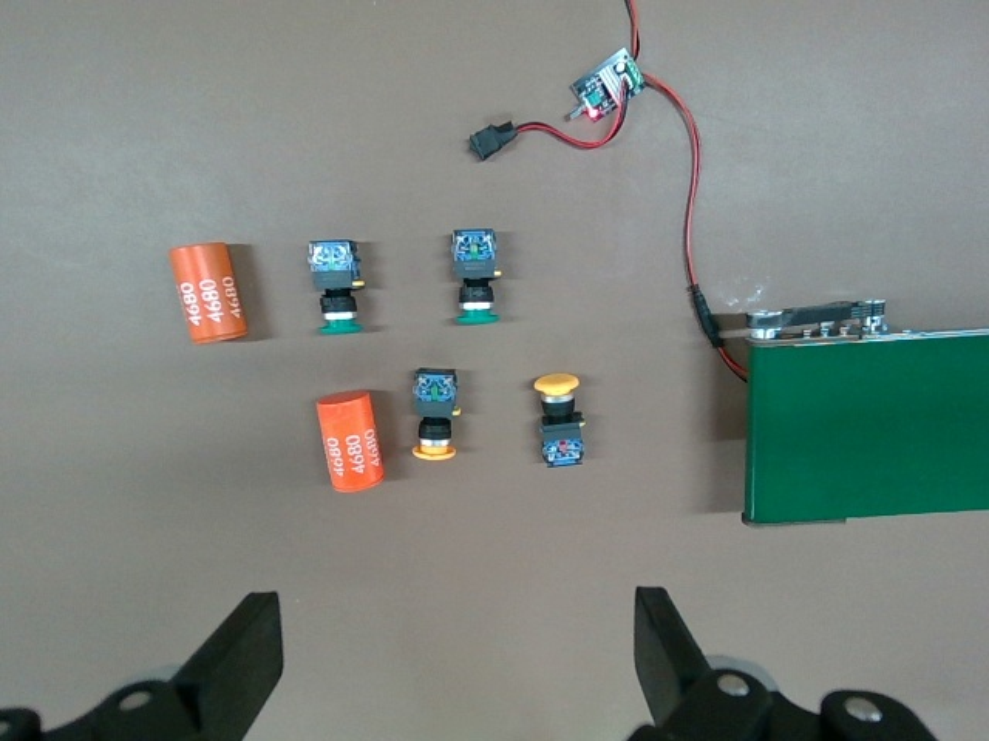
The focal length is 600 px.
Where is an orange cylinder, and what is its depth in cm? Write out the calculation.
Pixel: (201, 266)
Endpoints: (196, 244), (220, 339)
Apparent size = √((220 - 196)² + (339 - 244)²) = 98 px
True size ≈ 7.9 cm
Distance from the camera = focal length × true size / apparent size = 600 × 7.9 / 98 = 48.4 cm
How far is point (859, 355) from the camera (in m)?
0.463
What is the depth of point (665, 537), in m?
0.574
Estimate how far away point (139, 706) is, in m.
0.101
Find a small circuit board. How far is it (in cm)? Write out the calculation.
Pixel: (598, 88)
Endpoints: (572, 111), (637, 66)
Apparent size = √((637 - 572)² + (111 - 66)²) = 79 px
True size ≈ 6.0 cm
Distance from the camera = focal length × true size / apparent size = 600 × 6.0 / 79 = 45.6 cm
